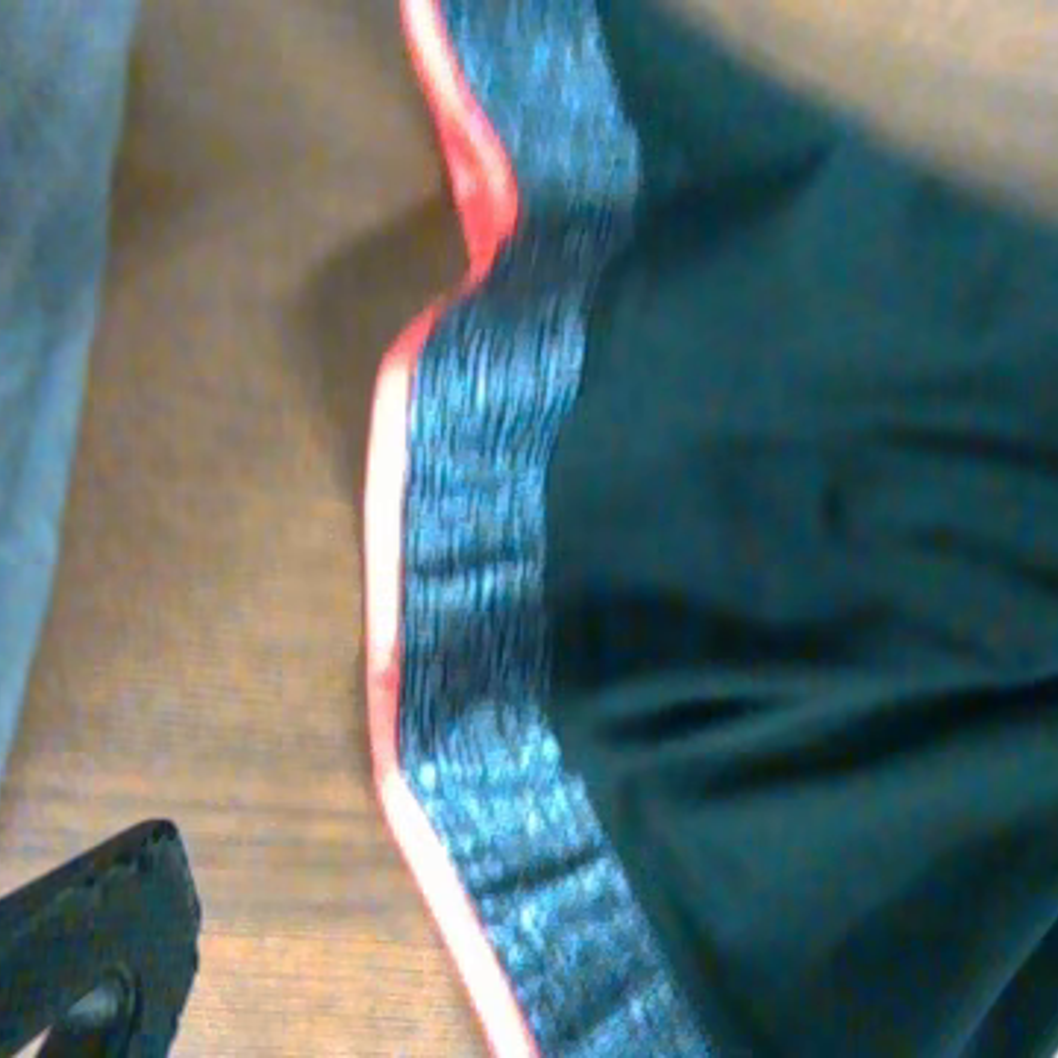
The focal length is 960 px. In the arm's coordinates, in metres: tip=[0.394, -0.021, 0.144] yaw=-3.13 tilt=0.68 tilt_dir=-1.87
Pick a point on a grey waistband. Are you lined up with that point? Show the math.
Grey waistband: pixel (489, 589)
Where the gripper would land if lowered vertically: (509, 773)
Error right in the picture ≈ -0.007 m
Error up in the picture ≈ 0.046 m
Picture right, in the arm's axes = (cos(yaw), sin(yaw)) = (cos(-3.13), sin(-3.13)) = (-1.000, -0.012)
Picture up, in the arm's axes = (-sin(yaw), cos(yaw)) = (0.012, -1.000)
Move = error right · picture right + error up · picture up = -0.007 · (-1.000, -0.012) + 0.046 · (0.012, -1.000) = (0.008, -0.046) m
New position = tip + move = (0.394, -0.021) + (0.008, -0.046) = (0.402, -0.067) m
Distance to move = √(0.008² + (-0.046)²) = 0.047 m
Lined up (within 0.02 m)? 0.047 ≥ 0.02, so no
